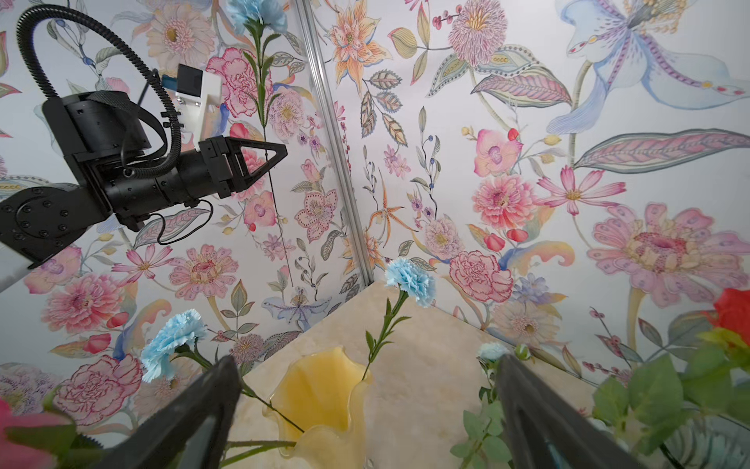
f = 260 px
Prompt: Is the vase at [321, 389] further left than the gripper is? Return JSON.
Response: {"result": true}

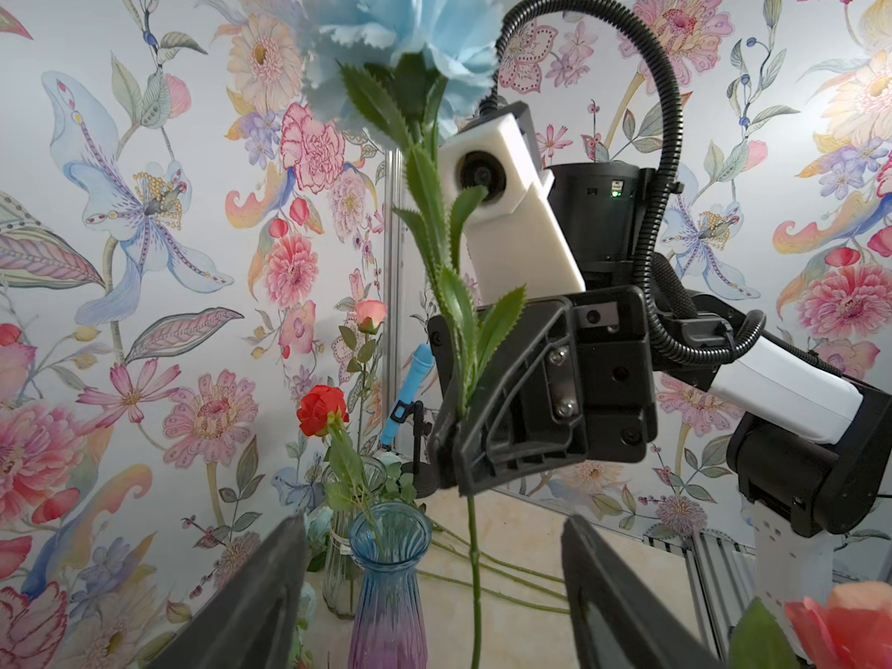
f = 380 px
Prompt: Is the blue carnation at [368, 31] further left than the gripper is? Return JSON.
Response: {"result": true}

